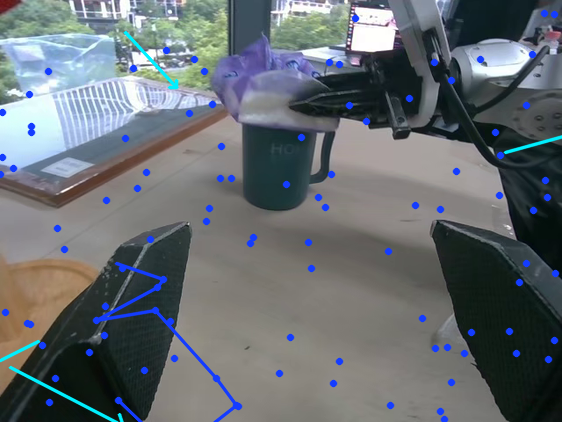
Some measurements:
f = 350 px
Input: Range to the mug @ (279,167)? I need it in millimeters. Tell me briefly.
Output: I'd estimate 335 mm.
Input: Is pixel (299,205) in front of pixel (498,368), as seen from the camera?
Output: no
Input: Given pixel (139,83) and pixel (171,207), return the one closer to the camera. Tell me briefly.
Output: Pixel (171,207).
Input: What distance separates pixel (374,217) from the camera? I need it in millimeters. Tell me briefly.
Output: That's 366 mm.
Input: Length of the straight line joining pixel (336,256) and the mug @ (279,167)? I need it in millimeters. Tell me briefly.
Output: Around 100 mm.
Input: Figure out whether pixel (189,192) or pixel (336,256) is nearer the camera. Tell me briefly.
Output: The closer one is pixel (336,256).
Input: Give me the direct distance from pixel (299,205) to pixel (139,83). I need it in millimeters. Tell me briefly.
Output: Looks like 518 mm.
